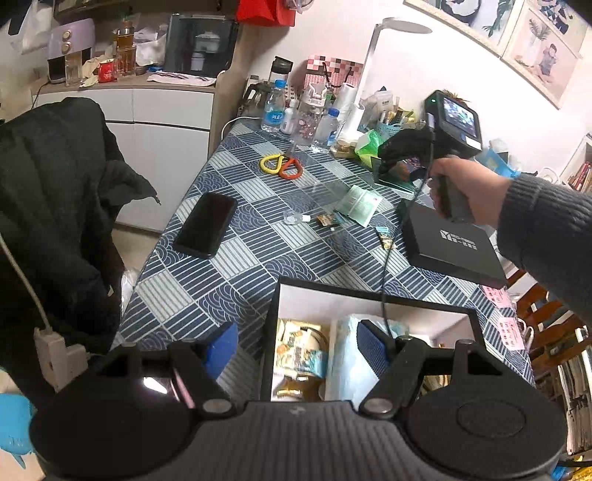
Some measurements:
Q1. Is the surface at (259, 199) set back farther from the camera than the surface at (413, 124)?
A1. No

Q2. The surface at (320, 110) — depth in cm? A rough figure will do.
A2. 72 cm

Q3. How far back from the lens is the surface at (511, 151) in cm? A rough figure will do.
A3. 89 cm

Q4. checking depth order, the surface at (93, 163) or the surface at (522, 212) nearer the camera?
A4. The surface at (522, 212)

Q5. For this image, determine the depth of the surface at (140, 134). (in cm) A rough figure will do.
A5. 84 cm

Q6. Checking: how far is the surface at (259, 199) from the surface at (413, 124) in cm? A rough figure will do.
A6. 78 cm

